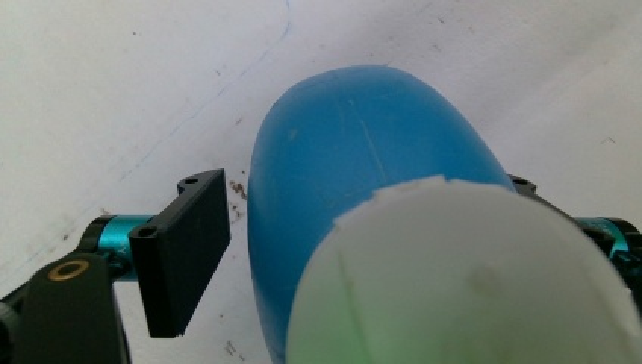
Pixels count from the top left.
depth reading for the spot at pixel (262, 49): 0.236 meters
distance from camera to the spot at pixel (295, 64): 0.233 meters
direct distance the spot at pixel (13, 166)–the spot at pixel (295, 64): 0.215 meters
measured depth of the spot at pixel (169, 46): 0.239 meters
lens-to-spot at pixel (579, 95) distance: 0.220 meters
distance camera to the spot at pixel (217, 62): 0.236 meters
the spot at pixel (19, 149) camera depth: 0.235 meters
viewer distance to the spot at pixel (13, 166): 0.234 meters
